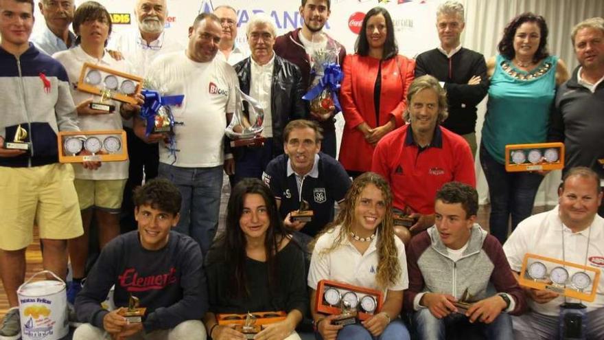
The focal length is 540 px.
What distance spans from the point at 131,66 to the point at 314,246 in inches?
70.6

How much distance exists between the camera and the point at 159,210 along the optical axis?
8.75 ft

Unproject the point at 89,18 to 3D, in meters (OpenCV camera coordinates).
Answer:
(-1.30, -0.92, 3.29)

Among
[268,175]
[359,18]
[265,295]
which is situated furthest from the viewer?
[359,18]

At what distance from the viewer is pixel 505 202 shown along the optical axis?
3.73 m

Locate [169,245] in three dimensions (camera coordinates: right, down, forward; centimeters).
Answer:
(-68, 38, 274)

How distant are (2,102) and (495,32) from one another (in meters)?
5.20

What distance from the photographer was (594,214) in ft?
9.22

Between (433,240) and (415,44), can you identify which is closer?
(433,240)

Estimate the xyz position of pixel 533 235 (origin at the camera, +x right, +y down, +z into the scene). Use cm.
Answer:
(124, 35, 288)

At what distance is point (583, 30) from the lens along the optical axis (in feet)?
11.0

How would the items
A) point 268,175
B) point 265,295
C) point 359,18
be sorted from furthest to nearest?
point 359,18 → point 268,175 → point 265,295

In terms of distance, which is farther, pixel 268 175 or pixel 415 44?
pixel 415 44

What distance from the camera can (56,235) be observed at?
3.09m

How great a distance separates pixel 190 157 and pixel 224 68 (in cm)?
64

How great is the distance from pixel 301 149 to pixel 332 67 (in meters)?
0.75

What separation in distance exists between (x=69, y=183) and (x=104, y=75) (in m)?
0.69

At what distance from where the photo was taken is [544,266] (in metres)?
2.71

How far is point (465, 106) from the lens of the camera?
3.88 metres

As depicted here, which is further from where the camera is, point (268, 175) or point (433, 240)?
point (268, 175)

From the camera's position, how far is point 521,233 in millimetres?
2924

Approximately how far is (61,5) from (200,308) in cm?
233

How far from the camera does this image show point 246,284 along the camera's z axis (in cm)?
272
